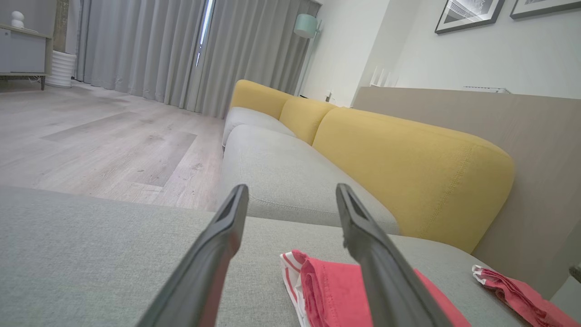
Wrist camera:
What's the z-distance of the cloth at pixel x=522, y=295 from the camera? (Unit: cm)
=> 34.3
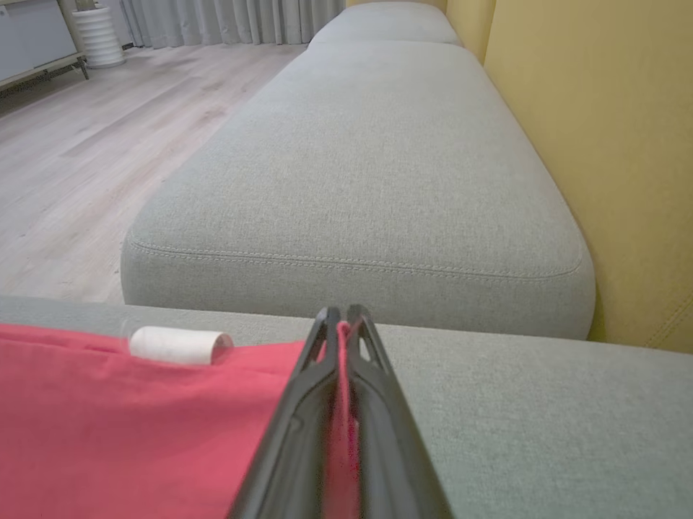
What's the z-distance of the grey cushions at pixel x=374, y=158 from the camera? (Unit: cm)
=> 47.2
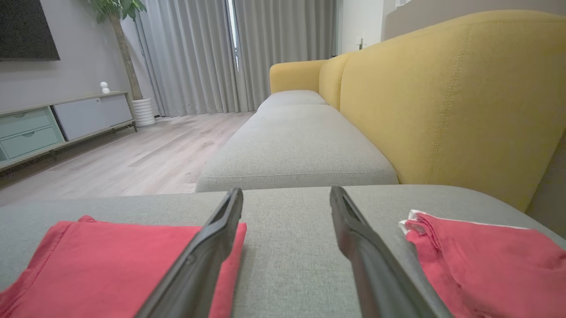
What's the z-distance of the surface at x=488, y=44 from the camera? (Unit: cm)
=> 38.7
